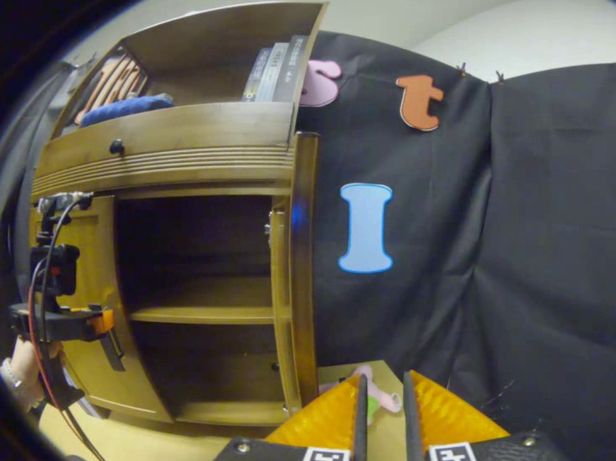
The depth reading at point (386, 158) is 814mm.
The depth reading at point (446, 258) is 854mm.
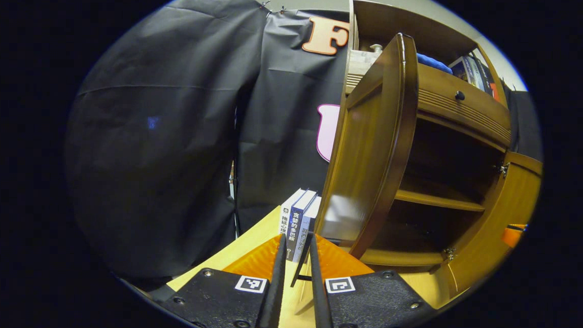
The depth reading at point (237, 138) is 629mm.
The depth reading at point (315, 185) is 784mm.
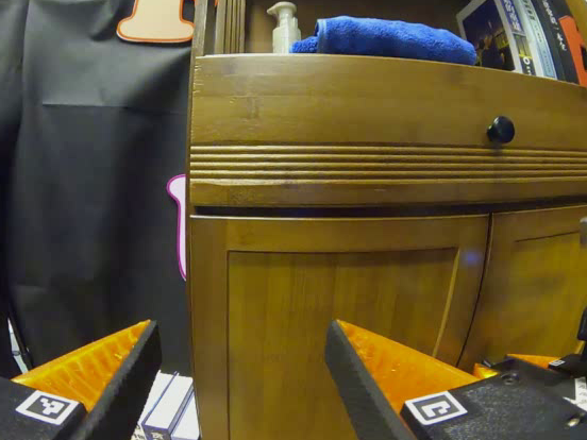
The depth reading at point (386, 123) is 259mm.
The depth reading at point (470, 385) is 84mm.
